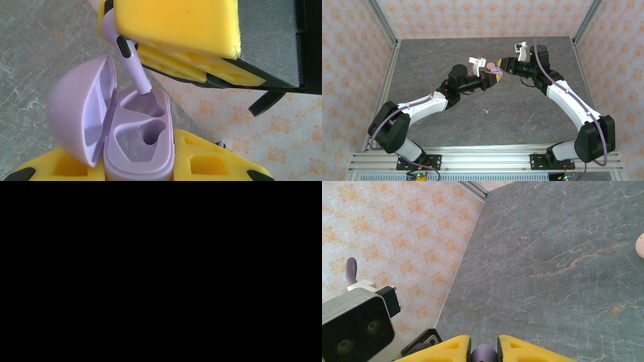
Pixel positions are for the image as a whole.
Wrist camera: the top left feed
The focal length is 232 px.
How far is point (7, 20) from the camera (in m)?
0.413
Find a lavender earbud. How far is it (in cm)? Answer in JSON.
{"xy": [135, 70], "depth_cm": 8.0}
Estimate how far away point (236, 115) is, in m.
0.640
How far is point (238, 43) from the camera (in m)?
0.068
